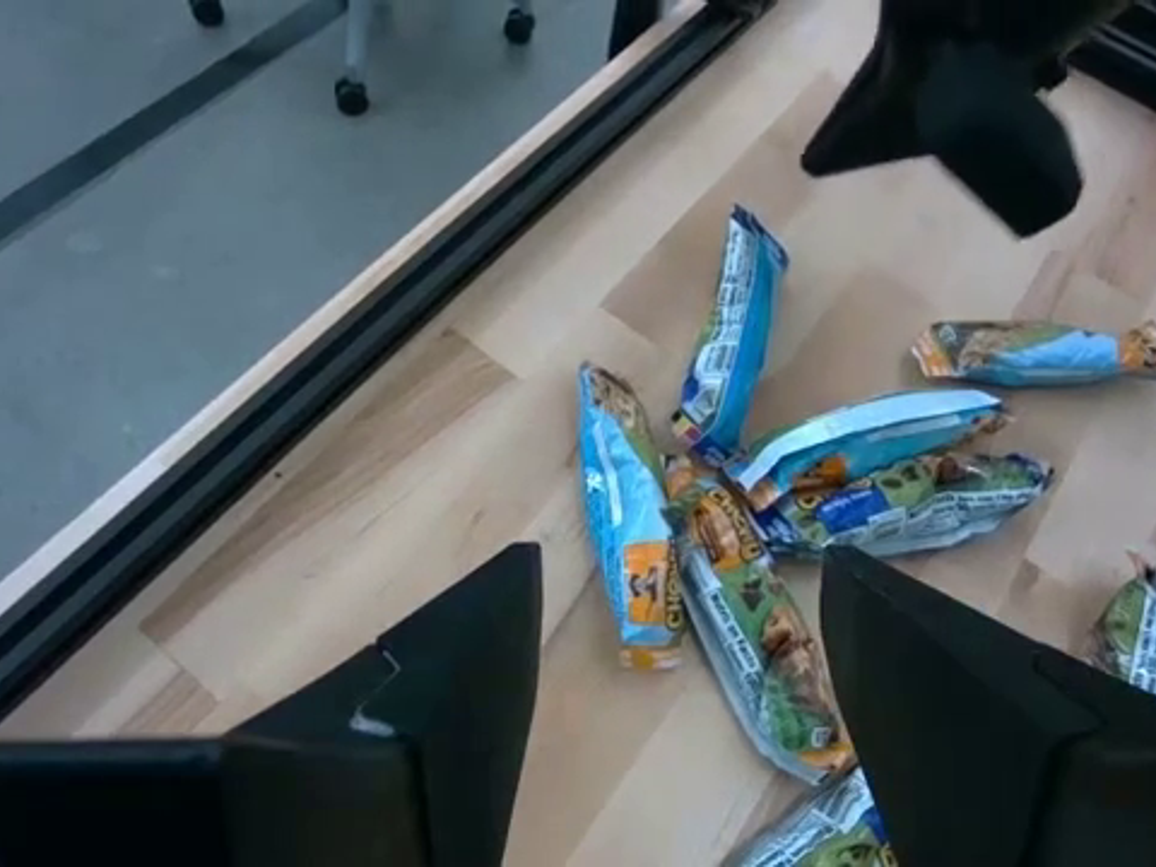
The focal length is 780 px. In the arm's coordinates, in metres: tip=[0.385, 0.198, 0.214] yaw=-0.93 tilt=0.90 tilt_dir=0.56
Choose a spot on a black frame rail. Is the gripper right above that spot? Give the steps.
Black frame rail: pixel (18, 651)
Spot straight below the gripper: (584, 781)
Error right in the image ≈ -0.198 m
Error up in the image ≈ 0.035 m
Image right, in the arm's axes = (cos(yaw), sin(yaw)) = (cos(-0.93), sin(-0.93)) = (0.598, -0.802)
Image up, in the arm's axes = (-sin(yaw), cos(yaw)) = (0.802, 0.598)
Move = error right × image right + error up × image up = -0.198 × (0.598, -0.802) + 0.035 × (0.802, 0.598) = (-0.090, 0.180) m
New position = tip + move = (0.385, 0.198) + (-0.090, 0.180) = (0.295, 0.378) m
Length of the move = √((-0.090)² + 0.180²) = 0.201 m
Lined up (within 0.02 m)? 0.201 ≥ 0.02, so no
